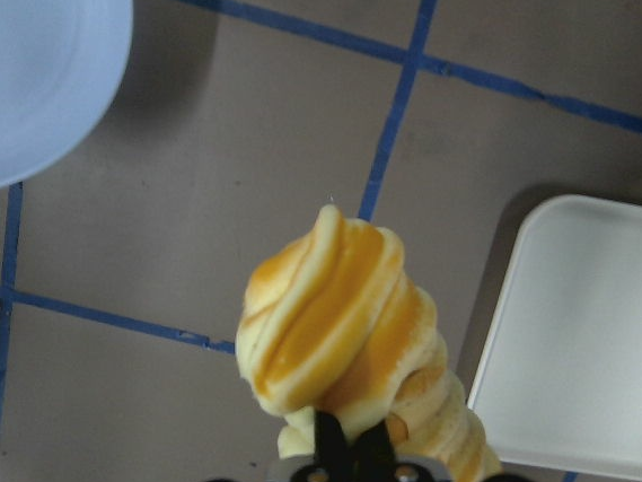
Input: Of the two, the surface at [627, 462] and the surface at [497, 33], which is closest to the camera?
Output: surface at [497, 33]
Input: From the surface at [497, 33], how far is the surface at [511, 209], in mm? Leave out the unit.
Output: 119
Input: Verify: the surface at [328, 332] has smaller depth from the camera than the surface at [362, 156]. Write 1 for yes and 0 for no.
Output: 1
Input: Judging from the image, how far is the surface at [362, 156] from the surface at [612, 377], in mm? Leave out the unit.
Output: 266
Input: distance from camera to the surface at [612, 377], in mm? Leave out the unit.
Output: 418
